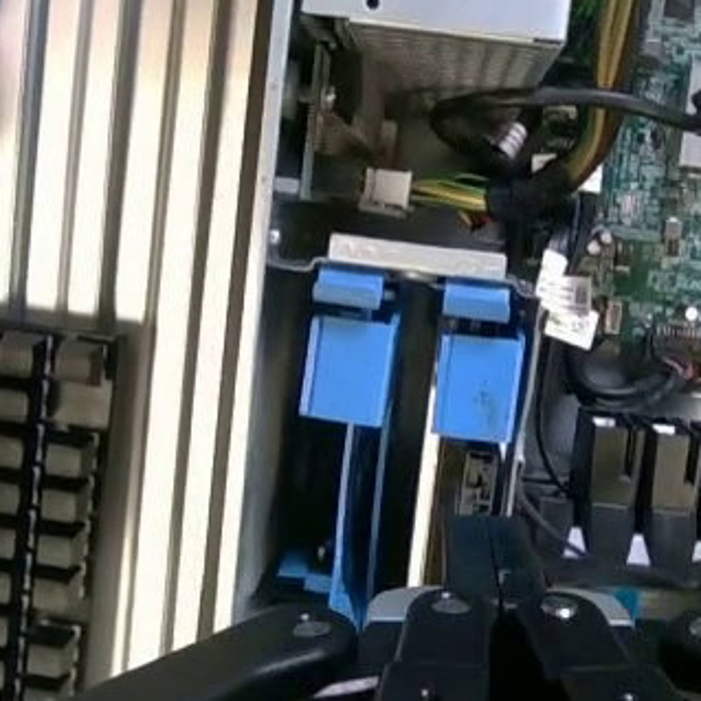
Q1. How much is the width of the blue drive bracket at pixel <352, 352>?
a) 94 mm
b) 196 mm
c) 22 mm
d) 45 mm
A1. c

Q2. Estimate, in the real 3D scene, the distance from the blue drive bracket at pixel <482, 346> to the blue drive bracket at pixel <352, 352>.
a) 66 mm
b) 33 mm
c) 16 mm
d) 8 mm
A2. b

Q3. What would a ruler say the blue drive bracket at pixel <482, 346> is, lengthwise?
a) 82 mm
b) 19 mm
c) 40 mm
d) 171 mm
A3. c

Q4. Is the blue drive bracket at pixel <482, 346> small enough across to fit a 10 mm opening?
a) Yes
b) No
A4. b

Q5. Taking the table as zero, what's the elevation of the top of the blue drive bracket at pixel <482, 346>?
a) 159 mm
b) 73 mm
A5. a

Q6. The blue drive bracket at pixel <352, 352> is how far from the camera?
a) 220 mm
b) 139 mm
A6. a

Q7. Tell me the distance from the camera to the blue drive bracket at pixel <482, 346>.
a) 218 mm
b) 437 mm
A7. a

